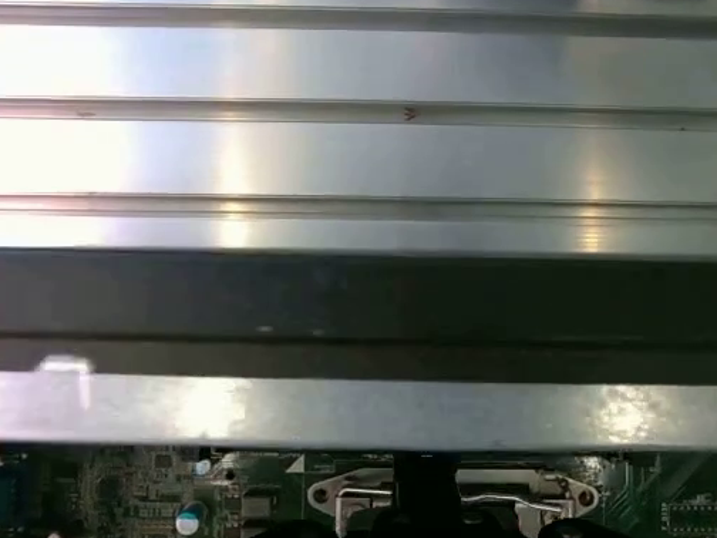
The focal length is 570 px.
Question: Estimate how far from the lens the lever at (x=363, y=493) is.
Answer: Looks like 19.8 centimeters.

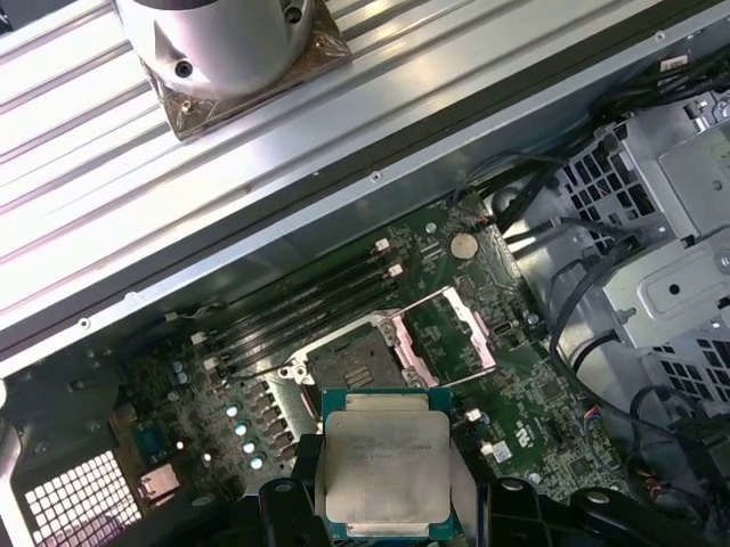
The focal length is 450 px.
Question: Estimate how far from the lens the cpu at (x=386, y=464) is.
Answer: Looks like 15.3 centimeters.

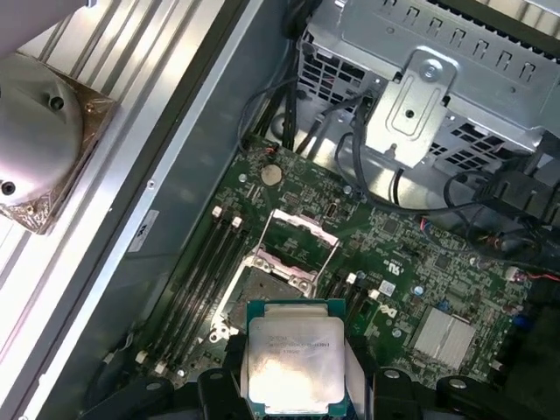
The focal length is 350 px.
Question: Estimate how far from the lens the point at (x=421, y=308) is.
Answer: Looks like 32.2 centimeters.

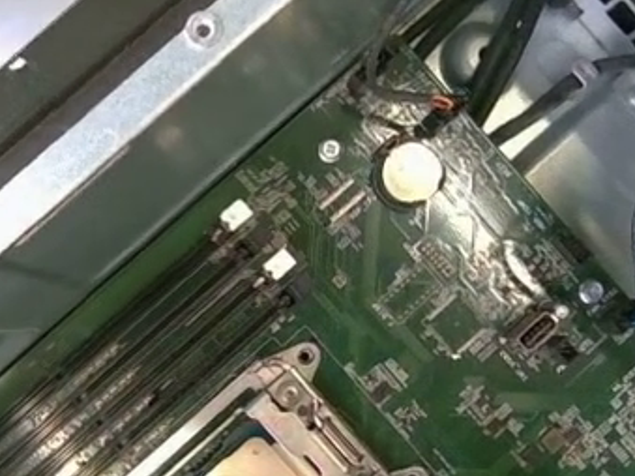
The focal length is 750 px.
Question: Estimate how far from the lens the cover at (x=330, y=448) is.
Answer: Looks like 24.0 centimeters.

